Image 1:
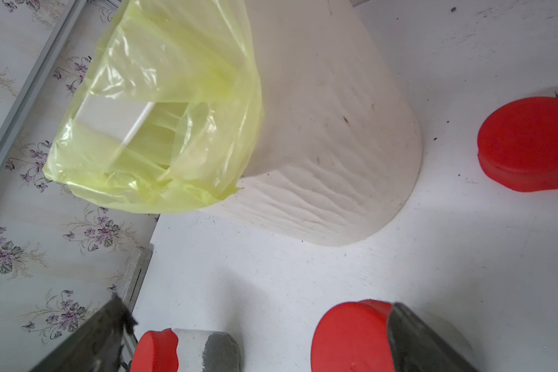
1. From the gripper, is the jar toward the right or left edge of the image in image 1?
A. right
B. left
B
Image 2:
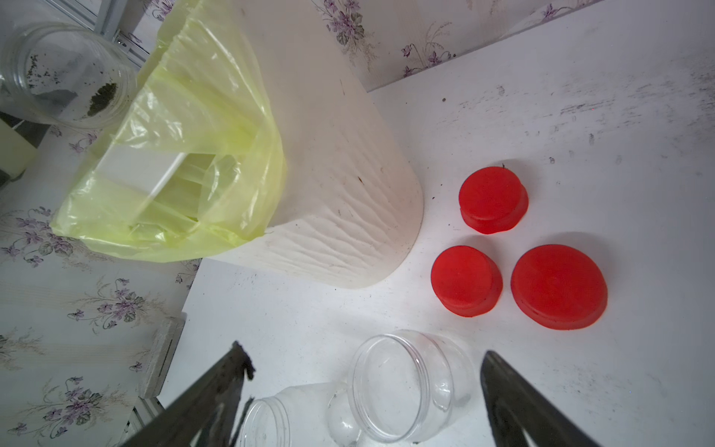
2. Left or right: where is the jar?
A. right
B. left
B
